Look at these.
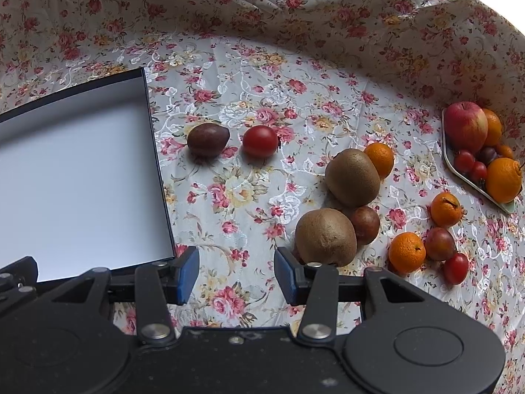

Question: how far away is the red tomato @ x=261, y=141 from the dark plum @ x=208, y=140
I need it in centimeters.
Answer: About 5.1 cm.

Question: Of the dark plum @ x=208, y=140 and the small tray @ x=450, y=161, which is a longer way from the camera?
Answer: Looks like the small tray.

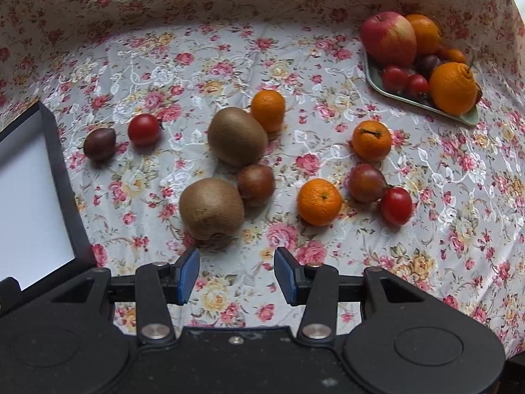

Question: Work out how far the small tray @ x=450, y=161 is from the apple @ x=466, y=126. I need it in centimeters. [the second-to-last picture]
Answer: About 5.8 cm, straight-line.

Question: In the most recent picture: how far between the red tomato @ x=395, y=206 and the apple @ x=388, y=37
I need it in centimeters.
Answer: They're about 19.7 cm apart.

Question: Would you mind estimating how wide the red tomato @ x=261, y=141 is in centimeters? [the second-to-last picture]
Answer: Approximately 3.7 cm.

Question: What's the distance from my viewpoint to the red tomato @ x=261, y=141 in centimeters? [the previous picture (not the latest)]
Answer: Around 26.9 cm.

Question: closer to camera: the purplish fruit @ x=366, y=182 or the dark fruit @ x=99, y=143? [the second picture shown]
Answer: I'd say the purplish fruit.

